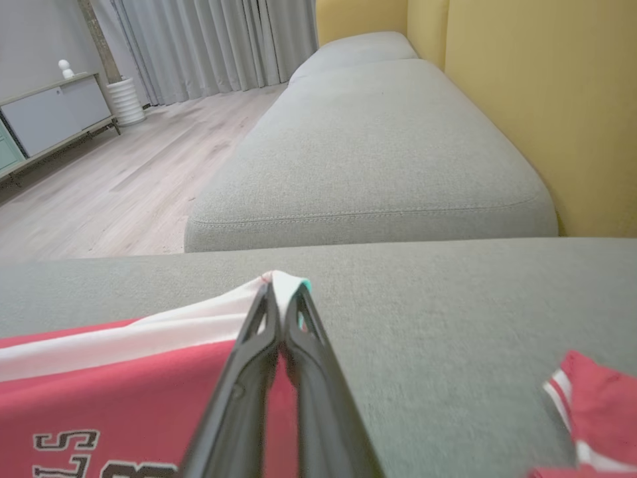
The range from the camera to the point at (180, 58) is 3362 mm.
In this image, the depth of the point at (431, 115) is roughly 678 mm.
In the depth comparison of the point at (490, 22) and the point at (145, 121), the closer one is the point at (490, 22).
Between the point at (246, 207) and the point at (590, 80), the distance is 467 mm.
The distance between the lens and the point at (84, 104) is 2338 mm.
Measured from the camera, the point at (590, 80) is 433 mm away.
